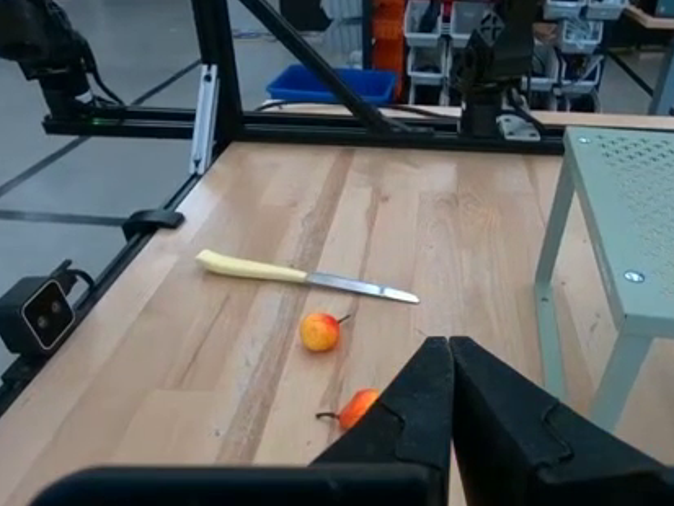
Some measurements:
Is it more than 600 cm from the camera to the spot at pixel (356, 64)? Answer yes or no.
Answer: no
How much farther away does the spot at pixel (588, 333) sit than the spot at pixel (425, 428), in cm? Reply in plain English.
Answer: Just about 35.5 cm.
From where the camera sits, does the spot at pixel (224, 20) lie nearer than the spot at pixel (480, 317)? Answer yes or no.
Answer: no
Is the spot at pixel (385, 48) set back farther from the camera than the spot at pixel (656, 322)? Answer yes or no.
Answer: yes
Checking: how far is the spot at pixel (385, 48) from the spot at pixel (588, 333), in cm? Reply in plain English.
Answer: ~246.4 cm
